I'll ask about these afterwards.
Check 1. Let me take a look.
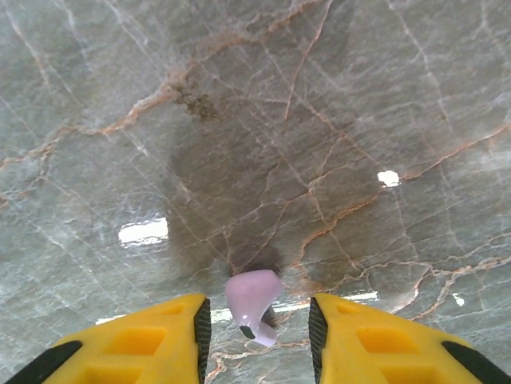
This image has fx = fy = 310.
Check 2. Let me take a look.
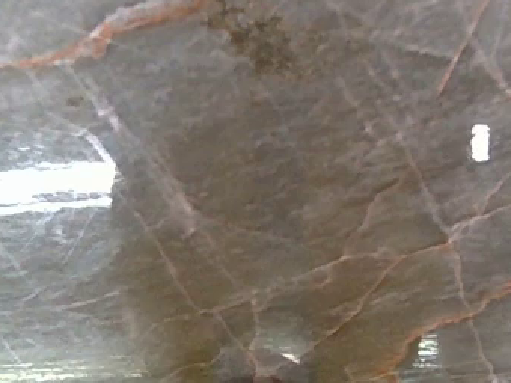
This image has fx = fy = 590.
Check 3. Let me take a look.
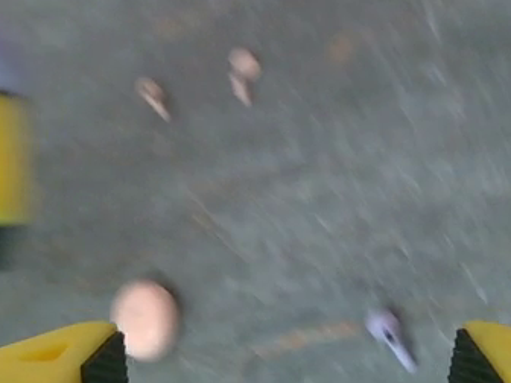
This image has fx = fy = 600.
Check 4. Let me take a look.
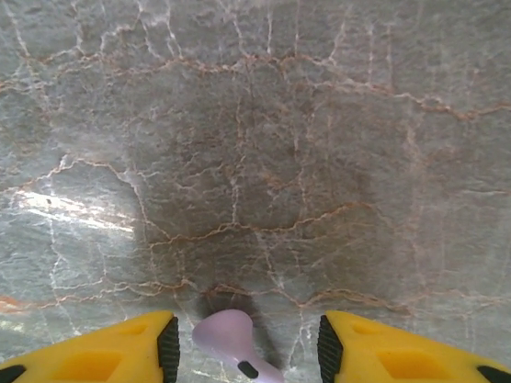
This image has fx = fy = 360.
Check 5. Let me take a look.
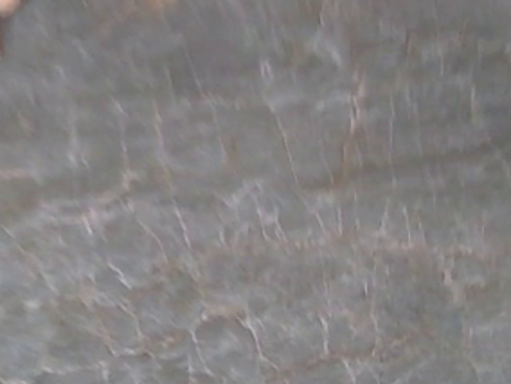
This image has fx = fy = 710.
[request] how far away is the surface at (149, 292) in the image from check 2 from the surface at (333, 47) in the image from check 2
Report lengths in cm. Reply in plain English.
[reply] That's roughly 4.0 cm.
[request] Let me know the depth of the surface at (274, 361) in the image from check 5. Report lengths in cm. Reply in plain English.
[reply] The camera is 23.9 cm from the surface at (274, 361) in the image from check 5.
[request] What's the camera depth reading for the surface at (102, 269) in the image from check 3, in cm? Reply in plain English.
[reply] About 46.8 cm from the camera.
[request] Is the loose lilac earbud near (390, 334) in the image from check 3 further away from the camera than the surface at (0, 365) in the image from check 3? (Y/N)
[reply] Y
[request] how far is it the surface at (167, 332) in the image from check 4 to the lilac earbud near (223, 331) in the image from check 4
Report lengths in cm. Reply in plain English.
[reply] It comes to 1.7 cm.
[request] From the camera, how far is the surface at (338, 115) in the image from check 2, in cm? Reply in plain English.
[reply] 6.5 cm.
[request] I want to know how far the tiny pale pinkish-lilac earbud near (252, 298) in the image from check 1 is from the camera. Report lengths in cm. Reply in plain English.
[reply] Maybe 8.7 cm.
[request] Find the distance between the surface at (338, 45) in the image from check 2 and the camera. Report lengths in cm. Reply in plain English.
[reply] I'd estimate 6.1 cm.
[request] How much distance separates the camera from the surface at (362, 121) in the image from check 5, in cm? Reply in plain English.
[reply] Close to 24.8 cm.
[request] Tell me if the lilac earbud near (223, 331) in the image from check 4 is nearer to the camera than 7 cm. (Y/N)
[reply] N
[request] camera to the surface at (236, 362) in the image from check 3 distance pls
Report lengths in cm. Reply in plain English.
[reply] It's roughly 38.2 cm from the lens.
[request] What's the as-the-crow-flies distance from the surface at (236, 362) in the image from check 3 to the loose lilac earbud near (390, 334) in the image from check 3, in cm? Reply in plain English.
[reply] Around 10.6 cm, point to point.
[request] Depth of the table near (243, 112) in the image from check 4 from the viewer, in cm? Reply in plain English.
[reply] Estimated at 8.3 cm.
